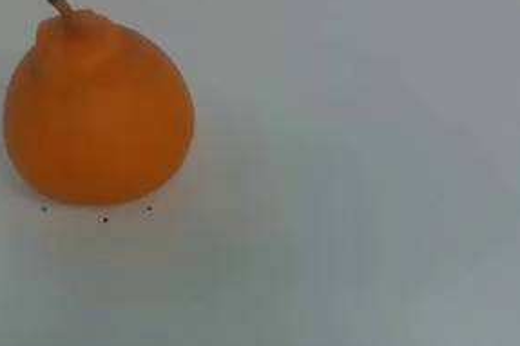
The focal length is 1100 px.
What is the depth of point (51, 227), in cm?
48.6
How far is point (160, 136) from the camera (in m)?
0.473
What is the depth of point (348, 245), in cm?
48.3
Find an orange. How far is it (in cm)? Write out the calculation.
Position in the image: (98, 113)
Edges: (12, 75), (183, 160)
Size in the image = sqrt((183 - 12)^2 + (160 - 75)^2) = 191 px
Real size ≈ 8.2 cm
Distance from the camera = focal length * real size / size in the image = 1100 * 8.2 / 191 = 47.2 cm
